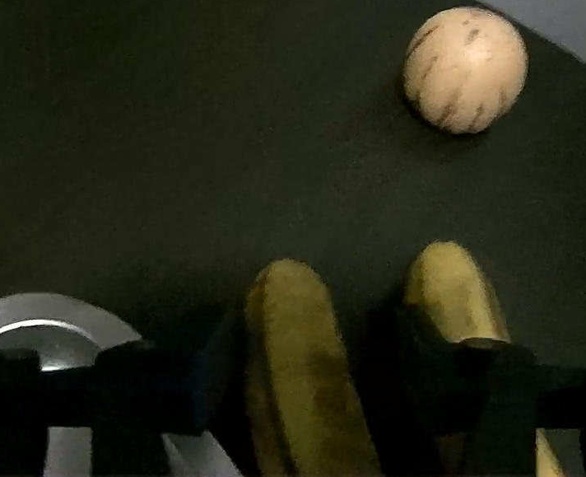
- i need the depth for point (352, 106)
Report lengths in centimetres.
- Depth: 25.4 centimetres.
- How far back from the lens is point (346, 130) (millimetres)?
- The camera is 247 millimetres from point (346, 130).
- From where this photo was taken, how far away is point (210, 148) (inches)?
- 9.2 inches or so.
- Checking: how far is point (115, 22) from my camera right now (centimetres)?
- Its depth is about 26.4 centimetres.
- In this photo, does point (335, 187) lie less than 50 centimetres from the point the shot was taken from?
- Yes
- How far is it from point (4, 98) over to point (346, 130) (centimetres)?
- It comes to 14.5 centimetres.
